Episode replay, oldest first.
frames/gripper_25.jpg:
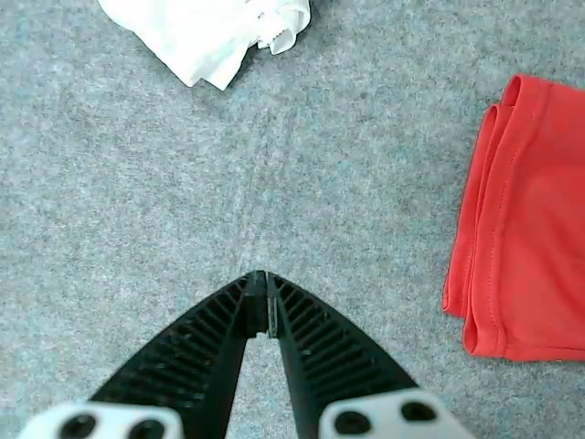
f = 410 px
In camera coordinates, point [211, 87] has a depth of 0.25 m.
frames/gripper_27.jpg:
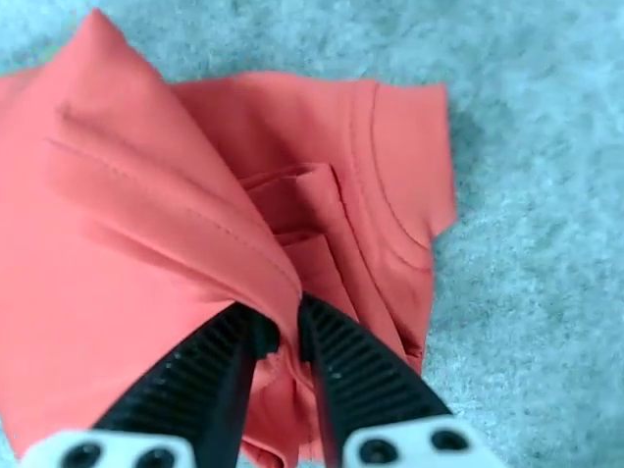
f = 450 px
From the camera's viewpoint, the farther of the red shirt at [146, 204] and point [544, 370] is point [544, 370].
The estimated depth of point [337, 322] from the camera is 0.11 m.
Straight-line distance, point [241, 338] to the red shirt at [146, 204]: 0.05 m.
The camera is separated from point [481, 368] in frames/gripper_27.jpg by 0.19 m.
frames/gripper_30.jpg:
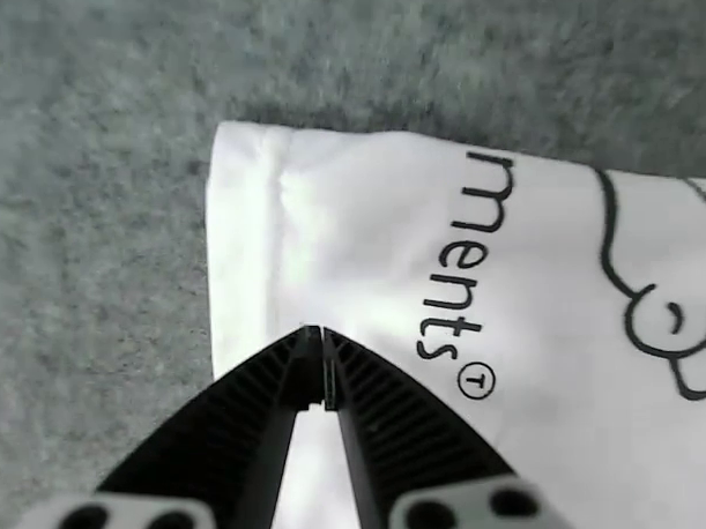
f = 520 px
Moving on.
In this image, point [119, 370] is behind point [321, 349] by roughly 0.04 m.
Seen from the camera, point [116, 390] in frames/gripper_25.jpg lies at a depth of 0.08 m.
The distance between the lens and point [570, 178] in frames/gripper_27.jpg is 0.17 m.
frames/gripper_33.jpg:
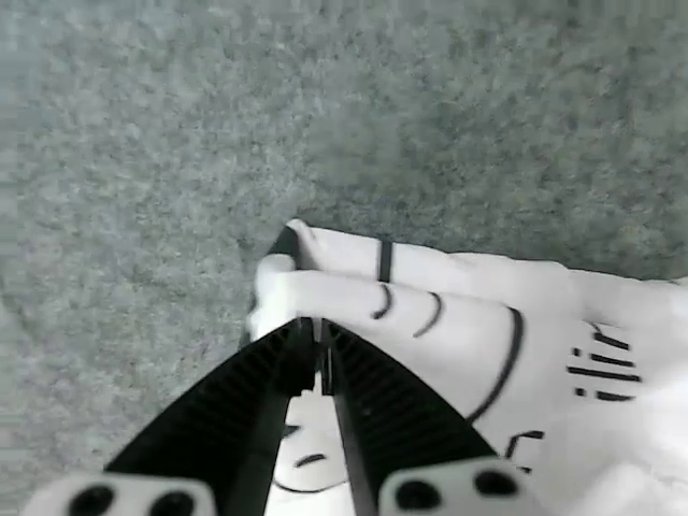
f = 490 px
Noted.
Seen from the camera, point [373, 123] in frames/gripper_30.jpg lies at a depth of 0.13 m.
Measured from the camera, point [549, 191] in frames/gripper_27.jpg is 0.17 m away.
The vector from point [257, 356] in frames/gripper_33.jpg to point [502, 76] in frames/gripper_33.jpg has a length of 0.10 m.
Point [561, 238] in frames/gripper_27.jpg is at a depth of 0.17 m.
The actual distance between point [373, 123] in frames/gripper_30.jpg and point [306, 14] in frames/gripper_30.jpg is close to 0.03 m.
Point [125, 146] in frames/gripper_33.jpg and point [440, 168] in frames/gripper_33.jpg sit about 0.09 m from each other.
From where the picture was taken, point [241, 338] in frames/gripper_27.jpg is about 0.11 m away.
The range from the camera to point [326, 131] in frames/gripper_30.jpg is 0.13 m.
